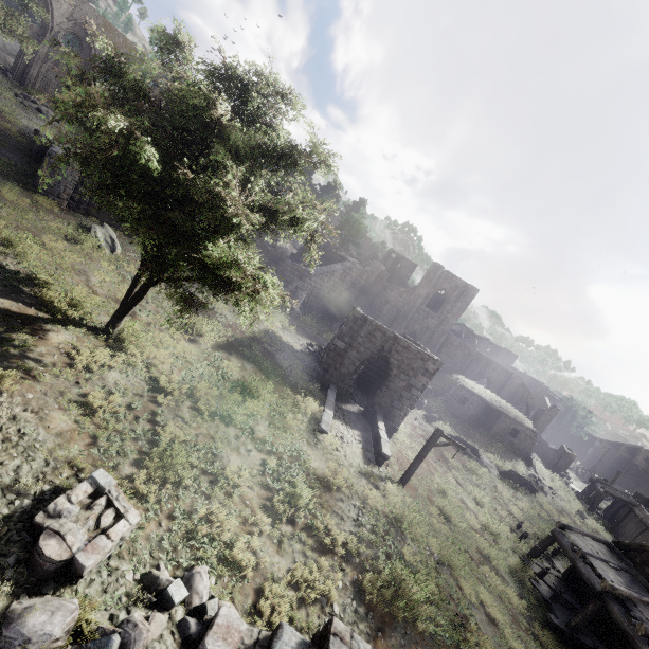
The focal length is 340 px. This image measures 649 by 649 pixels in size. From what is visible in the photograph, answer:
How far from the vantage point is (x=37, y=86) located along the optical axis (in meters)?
31.3

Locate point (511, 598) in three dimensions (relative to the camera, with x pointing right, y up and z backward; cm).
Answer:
(784, -1147, -1442)

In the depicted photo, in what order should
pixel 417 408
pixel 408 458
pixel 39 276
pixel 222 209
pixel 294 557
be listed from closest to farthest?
pixel 222 209
pixel 294 557
pixel 39 276
pixel 408 458
pixel 417 408

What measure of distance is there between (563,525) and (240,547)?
61.4ft

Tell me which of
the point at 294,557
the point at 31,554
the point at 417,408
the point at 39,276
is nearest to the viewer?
the point at 31,554

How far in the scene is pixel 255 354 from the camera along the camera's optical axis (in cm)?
1703

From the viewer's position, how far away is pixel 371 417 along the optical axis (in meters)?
20.4

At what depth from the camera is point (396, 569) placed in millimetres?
10495

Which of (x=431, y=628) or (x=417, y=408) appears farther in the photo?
(x=417, y=408)

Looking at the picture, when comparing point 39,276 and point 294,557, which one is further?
point 39,276

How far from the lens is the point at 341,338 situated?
65.7 ft

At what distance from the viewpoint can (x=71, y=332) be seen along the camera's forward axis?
1064cm

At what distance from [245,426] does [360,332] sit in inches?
379

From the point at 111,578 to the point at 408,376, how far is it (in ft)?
54.0

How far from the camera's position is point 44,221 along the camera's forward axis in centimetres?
1546

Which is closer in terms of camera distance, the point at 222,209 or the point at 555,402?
the point at 222,209

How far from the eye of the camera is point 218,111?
26.9ft

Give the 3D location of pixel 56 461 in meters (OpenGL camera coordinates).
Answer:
(-5.71, -2.90, -7.14)

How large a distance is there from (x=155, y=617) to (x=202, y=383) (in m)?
7.80

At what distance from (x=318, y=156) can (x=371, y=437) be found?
1395 cm

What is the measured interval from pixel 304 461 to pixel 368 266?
1184 inches

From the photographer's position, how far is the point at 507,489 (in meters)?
24.7

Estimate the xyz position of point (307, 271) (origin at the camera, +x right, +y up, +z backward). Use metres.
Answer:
(-1.64, 5.13, -32.59)
